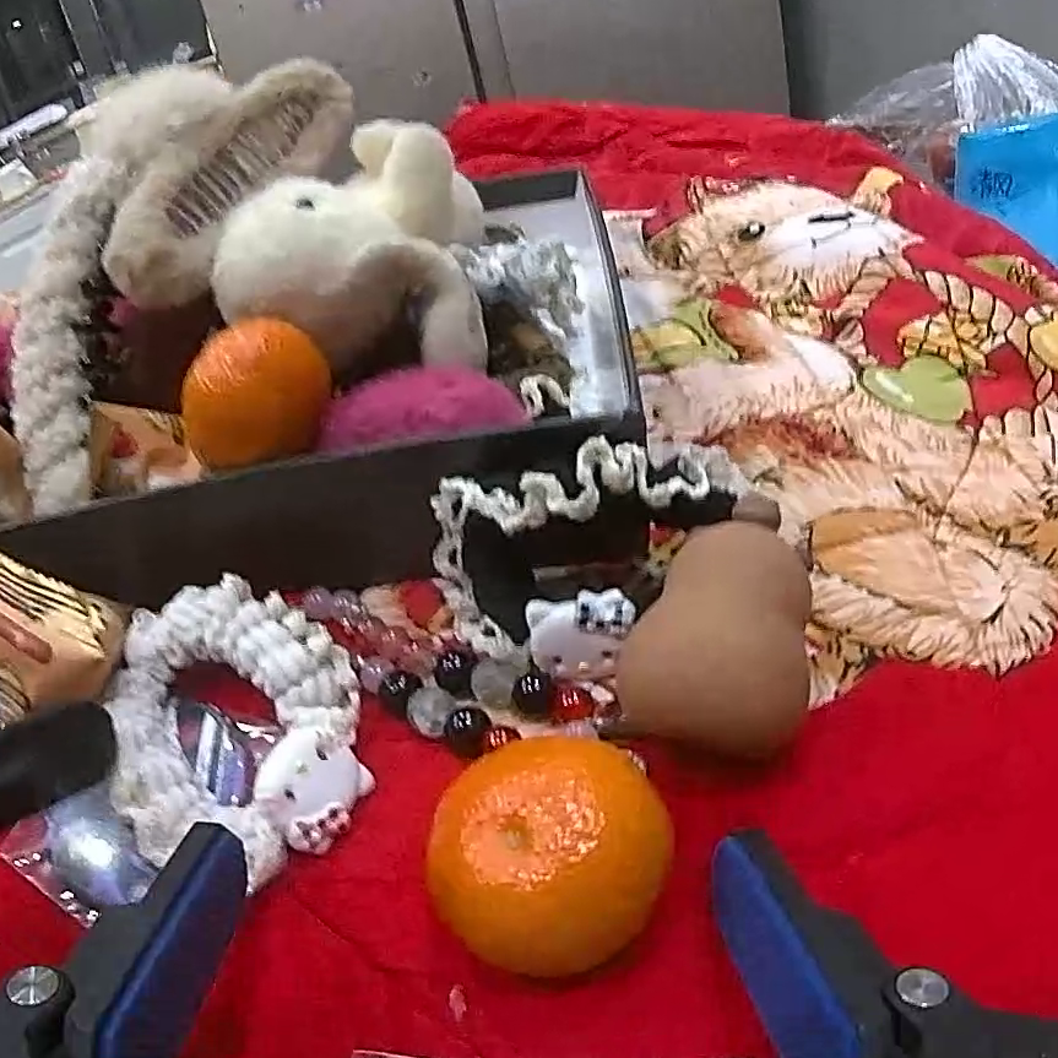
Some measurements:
Operator: If the white braided scrunchie at (234, 688) were packed so it is in the same image column as the brown gourd at (719, 657), would that mean pushing it right?
Robot: Yes.
Operator: Would light from a torch held at the loose tangerine at (549, 853) have to travel right or left across the picture to reach the white braided scrunchie at (234, 688)?
Robot: Left.
Operator: Suppose this picture is shown in an ordinary, unmirrored preview. Does the loose tangerine at (549, 853) appear on the right or left side of the brown gourd at (719, 657)?
Robot: Left.
Operator: Which half of the frame is the better place to drop a tool that must not touch the part of the black tray at (271, 516), right or left?
Robot: Right.
Operator: Which of the brown gourd at (719, 657) or the loose tangerine at (549, 853) has the larger y coordinate if y increases downward in the image?
Robot: The loose tangerine.
